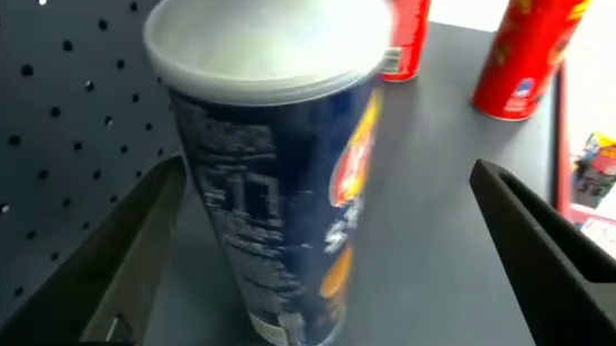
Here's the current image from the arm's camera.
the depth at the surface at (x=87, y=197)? About 9.2 inches.
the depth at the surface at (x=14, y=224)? About 7.8 inches.
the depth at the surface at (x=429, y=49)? About 19.4 inches.
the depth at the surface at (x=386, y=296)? About 9.8 inches.
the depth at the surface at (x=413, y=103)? About 16.1 inches.
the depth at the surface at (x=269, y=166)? About 4.0 inches.
